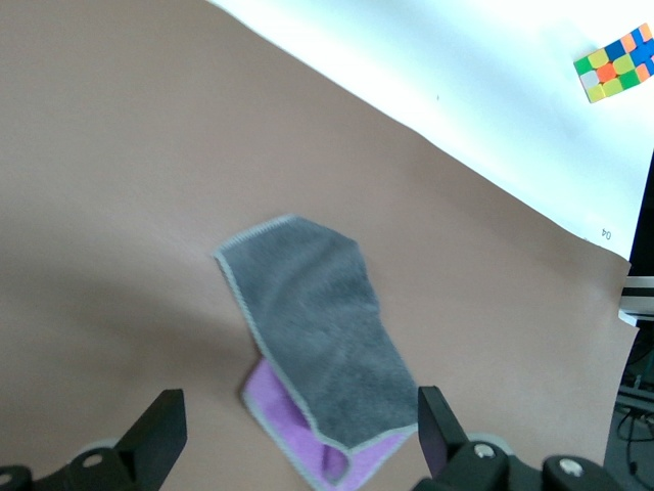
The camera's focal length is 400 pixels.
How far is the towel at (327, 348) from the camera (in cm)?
32.9
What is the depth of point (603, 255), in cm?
45.5
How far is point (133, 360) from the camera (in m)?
0.27
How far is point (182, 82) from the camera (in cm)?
30.2
